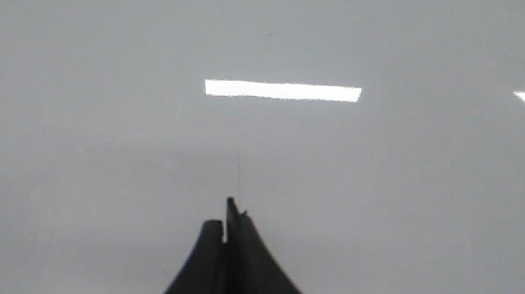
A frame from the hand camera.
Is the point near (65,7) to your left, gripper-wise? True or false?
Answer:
true
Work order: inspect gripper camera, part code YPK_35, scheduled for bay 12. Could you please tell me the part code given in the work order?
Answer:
YPK_35
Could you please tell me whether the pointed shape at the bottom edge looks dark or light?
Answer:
Dark, nearly black
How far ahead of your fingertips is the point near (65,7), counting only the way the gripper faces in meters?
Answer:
0.228 m in the pointing direction.
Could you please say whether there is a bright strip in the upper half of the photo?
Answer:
Yes, there is
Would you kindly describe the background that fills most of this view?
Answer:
A plain, pale grey surface
